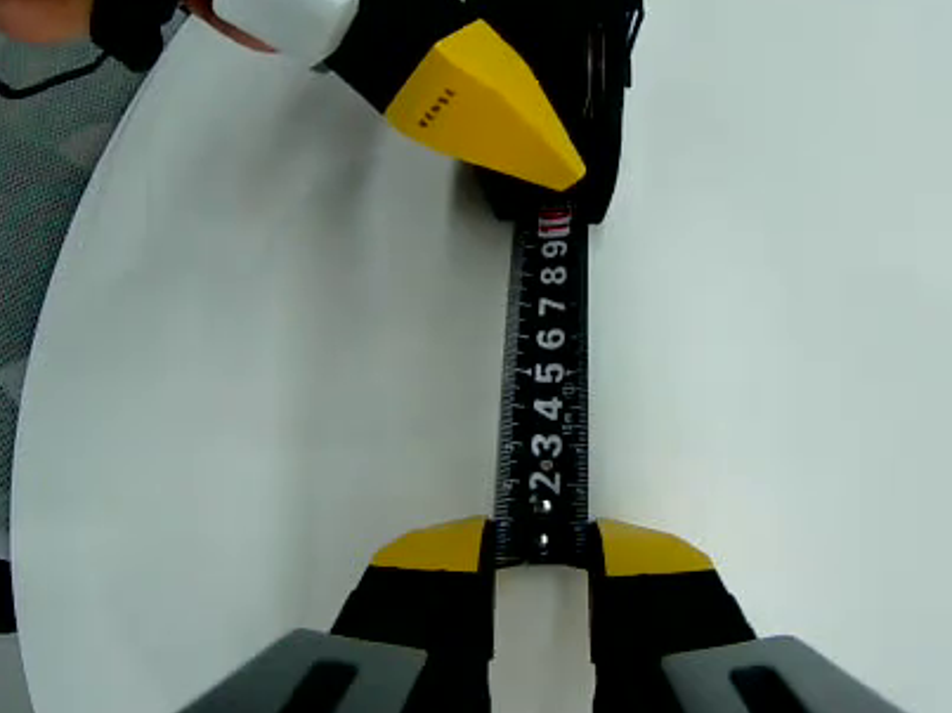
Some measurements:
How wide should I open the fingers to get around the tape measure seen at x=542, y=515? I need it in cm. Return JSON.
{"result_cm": 2.1}
